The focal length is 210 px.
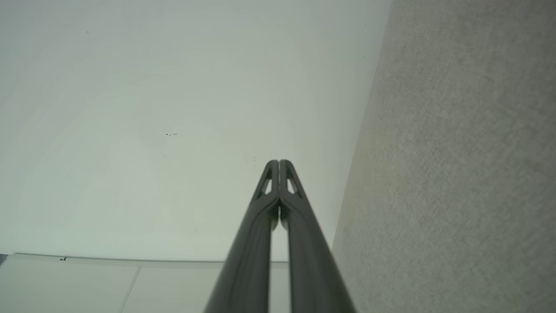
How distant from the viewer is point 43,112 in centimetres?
54.1

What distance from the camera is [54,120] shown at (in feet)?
1.81

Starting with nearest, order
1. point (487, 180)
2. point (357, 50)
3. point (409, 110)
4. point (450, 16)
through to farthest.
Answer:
1. point (487, 180)
2. point (450, 16)
3. point (409, 110)
4. point (357, 50)

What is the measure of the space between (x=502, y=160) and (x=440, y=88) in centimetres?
8.0

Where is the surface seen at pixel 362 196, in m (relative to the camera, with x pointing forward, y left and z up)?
(0.358, -0.146, -0.070)

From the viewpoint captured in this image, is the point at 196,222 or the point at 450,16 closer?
the point at 450,16

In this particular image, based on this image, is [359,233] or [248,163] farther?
[248,163]

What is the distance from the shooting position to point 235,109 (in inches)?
22.12

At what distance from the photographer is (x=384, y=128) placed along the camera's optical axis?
11.04 inches

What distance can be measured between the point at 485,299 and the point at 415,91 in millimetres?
184

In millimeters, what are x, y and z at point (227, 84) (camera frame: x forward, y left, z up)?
(536, 126, 180)

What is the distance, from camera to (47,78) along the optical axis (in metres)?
0.50

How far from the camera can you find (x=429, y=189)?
0.629 ft

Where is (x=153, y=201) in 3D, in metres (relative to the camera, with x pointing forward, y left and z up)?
(0.696, 0.411, -0.155)

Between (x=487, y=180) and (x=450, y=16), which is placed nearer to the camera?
(x=487, y=180)

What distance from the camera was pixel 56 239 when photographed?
2.569ft

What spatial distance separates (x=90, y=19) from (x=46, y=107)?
11.01 inches

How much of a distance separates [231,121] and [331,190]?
37.2cm

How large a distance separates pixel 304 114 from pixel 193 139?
0.32m

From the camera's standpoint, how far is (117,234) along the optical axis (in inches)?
30.31

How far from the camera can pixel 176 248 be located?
813 mm

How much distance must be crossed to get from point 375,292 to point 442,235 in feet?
0.59

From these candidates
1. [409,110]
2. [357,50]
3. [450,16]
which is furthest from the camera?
[357,50]
